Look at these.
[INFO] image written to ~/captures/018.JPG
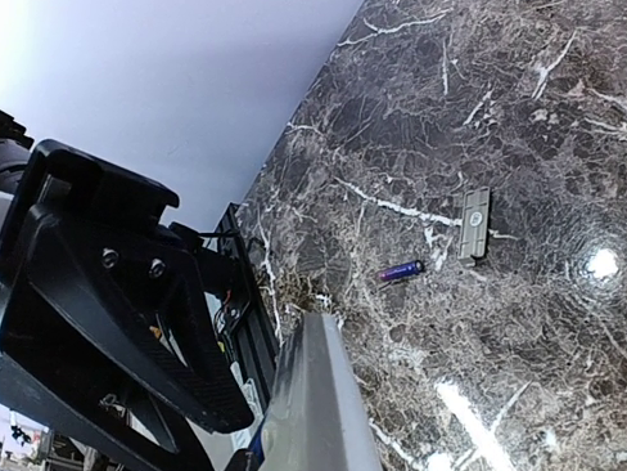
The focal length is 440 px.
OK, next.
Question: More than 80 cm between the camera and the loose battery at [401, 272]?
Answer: nope

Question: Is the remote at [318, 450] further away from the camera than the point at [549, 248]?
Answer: nope

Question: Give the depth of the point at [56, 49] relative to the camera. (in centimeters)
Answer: 61.2 cm

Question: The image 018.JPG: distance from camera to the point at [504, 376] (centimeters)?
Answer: 24.4 cm

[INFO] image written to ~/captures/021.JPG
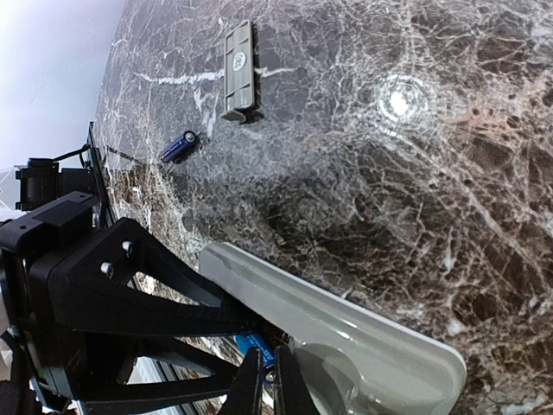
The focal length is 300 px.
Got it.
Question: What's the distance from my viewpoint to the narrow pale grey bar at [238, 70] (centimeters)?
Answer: 14.9 cm

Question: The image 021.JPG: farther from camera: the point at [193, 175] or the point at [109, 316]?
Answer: the point at [193, 175]

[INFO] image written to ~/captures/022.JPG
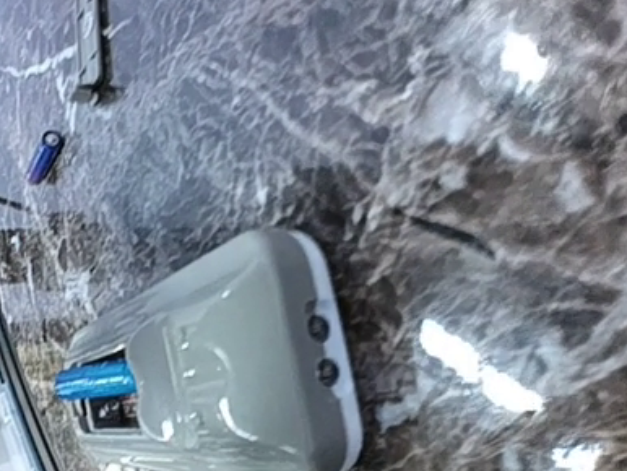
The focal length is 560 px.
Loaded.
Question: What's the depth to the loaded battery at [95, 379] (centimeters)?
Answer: 14.5 cm

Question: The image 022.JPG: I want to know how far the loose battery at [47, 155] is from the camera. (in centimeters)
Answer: 24.1 cm

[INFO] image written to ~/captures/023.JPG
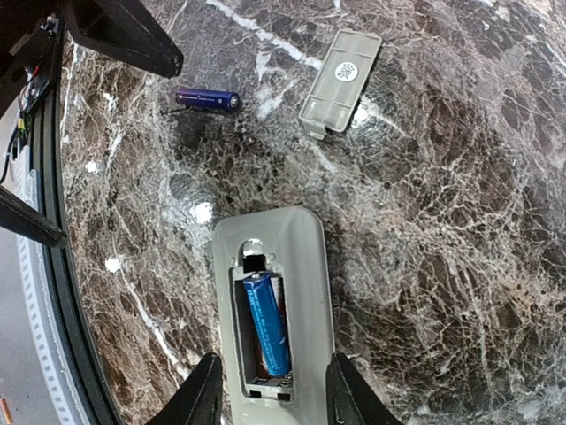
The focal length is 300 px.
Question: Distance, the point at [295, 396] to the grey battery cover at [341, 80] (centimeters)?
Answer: 13.8 cm

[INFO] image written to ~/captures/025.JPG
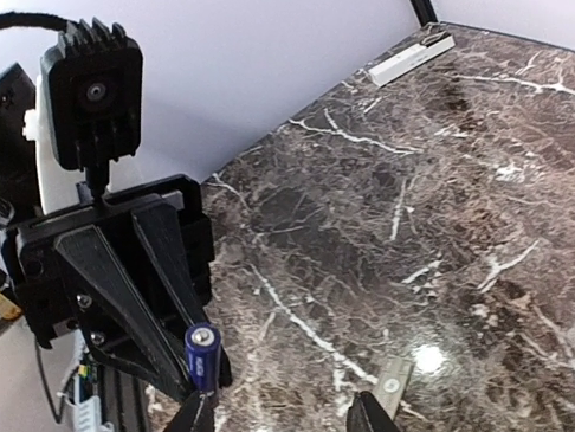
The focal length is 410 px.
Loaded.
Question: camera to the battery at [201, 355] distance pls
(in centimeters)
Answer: 11.6 cm

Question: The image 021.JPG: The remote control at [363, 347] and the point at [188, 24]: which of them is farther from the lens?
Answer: the point at [188, 24]

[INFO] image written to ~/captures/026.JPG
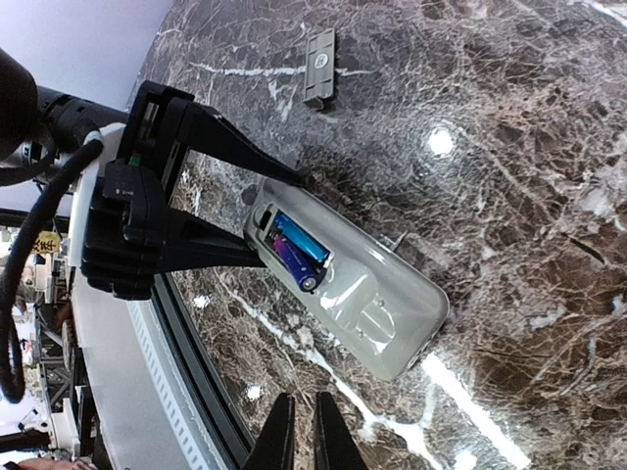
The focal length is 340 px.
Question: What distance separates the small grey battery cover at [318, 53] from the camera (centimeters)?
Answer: 20.4 cm

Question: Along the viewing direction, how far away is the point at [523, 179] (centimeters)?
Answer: 11.8 cm

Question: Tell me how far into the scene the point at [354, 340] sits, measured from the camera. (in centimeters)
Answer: 14.3 cm

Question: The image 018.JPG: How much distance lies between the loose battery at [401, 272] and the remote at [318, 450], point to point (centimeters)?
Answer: 29.9 cm

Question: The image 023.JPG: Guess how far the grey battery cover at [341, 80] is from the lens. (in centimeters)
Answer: 13.1 cm

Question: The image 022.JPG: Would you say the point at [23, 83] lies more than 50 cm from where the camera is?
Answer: nope

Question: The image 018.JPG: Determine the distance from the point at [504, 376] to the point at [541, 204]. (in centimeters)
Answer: 11.5 cm

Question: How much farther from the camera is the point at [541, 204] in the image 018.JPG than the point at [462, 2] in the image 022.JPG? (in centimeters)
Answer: 18.6 cm

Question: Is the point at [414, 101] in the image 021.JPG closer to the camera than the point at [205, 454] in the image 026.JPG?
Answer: yep

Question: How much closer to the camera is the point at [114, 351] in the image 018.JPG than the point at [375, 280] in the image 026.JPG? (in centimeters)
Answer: 3.4 cm

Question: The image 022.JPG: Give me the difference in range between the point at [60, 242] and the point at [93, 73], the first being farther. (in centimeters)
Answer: 4.6 cm

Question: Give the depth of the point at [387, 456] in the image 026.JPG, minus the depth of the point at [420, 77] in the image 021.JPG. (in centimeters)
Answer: 6.2 cm

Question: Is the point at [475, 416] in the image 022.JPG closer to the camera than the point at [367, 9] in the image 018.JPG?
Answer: yep

